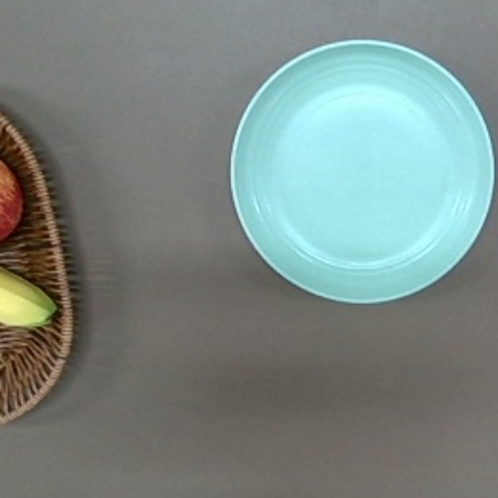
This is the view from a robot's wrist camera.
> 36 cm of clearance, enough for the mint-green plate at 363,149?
Yes.
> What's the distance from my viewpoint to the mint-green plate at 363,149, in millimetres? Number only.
571
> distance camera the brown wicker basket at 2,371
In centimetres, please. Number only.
60.1
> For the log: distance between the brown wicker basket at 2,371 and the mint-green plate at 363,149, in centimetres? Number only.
34.4
